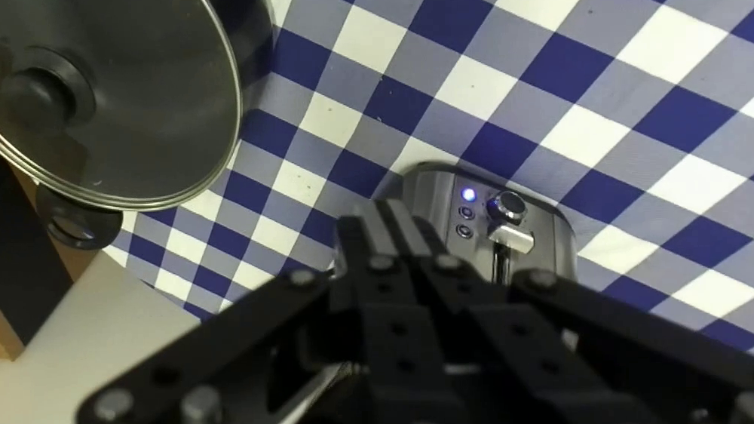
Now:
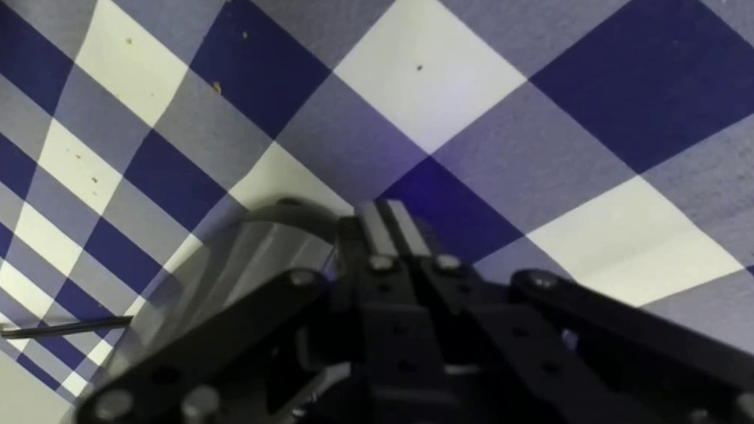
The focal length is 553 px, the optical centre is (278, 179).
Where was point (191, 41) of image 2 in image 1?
[363, 101]
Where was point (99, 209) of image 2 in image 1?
[311, 203]
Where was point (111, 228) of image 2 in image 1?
[319, 213]
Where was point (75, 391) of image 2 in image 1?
hidden
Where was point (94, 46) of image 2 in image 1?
[310, 116]
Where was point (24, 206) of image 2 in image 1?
[260, 218]
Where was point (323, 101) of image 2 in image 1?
[432, 111]
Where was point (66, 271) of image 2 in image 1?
[287, 252]
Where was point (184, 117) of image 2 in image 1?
[361, 138]
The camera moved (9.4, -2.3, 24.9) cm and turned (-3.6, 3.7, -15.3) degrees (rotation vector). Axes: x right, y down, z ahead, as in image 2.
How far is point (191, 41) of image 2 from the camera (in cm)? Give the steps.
Same point in image 1: (363, 101)
Lens distortion: small
With the camera's turn undone = (363, 101) rotated by (3.6, -3.7, 15.3) degrees = (350, 87)
Parallax in x = 350 − 191 = 159 px
Pixels from centre = 350 − 278 = 72 px
Depth = (focal length × move right − pixels from centre × move ahead) / parallax = (553 × 9.4 − 72 × 24.9) / 159 = (5198.2 − 1792.8) / 159 = 3405.4 / 159 = 21.4 cm
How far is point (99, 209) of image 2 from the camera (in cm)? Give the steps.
Same point in image 1: (311, 203)
Lens distortion: small
With the camera's turn undone = (311, 203) rotated by (3.6, -3.7, 15.3) degrees = (273, 172)
Parallax in x = 273 − 99 = 174 px
Pixels from centre = 273 − 278 = -5 px
Depth = (focal length × move right − pixels from centre × move ahead) / parallax = (553 × 9.4 − (-5) × 24.9) / 174 = (5198.2 − (-124.5)) / 174 = 5322.7 / 174 = 30.6 cm
